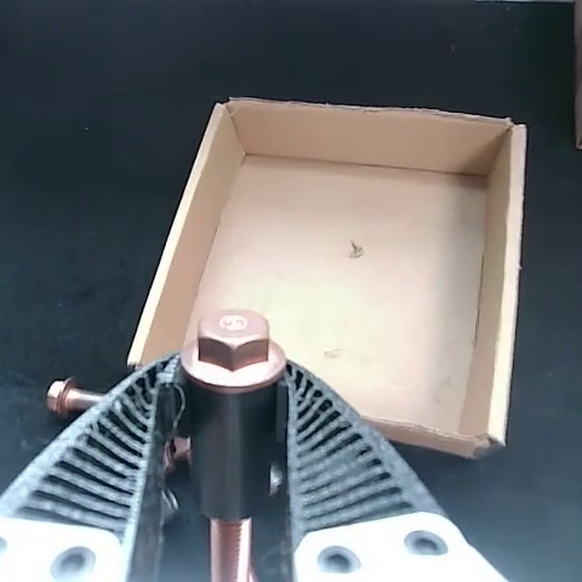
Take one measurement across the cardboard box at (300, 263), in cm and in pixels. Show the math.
Actual span: about 15.6 cm
Endpoints: (165, 246), (517, 292)
Apparent span = sqrt((517 - 165)^2 + (292 - 246)^2) = 355 px
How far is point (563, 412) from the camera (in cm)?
24.0
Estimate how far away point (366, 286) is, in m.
0.276
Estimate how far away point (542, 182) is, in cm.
28.8
